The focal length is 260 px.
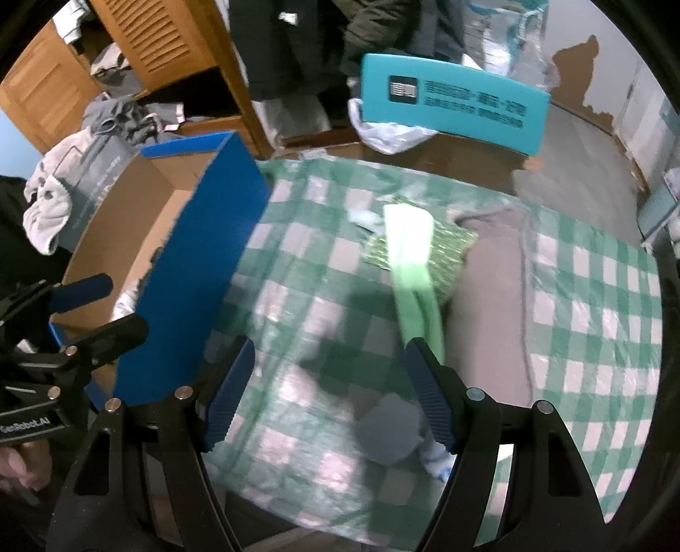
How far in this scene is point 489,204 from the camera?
0.253 meters

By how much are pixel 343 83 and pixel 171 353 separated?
1.959ft

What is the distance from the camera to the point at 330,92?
67.9 centimetres

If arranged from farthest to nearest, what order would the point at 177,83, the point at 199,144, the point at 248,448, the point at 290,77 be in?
the point at 177,83, the point at 290,77, the point at 199,144, the point at 248,448

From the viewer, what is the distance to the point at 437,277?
21.7cm

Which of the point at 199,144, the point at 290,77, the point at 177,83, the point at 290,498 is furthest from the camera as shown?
the point at 177,83

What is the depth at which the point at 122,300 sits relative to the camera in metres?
0.266

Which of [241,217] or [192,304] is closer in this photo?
[192,304]

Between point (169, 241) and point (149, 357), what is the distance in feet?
0.340

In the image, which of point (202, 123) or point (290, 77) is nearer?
point (290, 77)

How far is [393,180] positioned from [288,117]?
55.8cm

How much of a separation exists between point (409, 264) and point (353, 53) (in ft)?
1.253

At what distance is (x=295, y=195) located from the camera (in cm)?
30.7

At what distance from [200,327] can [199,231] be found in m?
0.102

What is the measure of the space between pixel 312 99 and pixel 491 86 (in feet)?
1.819

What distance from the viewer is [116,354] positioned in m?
0.093

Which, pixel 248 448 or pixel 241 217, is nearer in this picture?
pixel 248 448

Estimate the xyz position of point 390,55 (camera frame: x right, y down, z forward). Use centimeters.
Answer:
(10.1, -36.2, 31.1)

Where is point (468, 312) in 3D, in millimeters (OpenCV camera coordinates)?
(117, 31, 196)

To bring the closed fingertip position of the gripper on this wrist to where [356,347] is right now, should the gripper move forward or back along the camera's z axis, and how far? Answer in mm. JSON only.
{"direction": "forward", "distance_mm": 112}

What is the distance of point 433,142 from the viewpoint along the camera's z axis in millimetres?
422

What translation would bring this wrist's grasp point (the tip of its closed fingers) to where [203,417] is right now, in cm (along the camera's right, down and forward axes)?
(-3.9, 0.7, -6.5)

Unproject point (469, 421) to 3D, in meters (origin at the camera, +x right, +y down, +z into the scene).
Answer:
(0.042, 0.044, 0.061)

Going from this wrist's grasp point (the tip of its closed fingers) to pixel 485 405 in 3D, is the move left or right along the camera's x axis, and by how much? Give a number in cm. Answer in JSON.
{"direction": "right", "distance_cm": 4.8}

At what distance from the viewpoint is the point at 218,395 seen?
0.241ft

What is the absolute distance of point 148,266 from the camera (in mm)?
335

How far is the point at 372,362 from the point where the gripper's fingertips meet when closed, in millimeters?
121
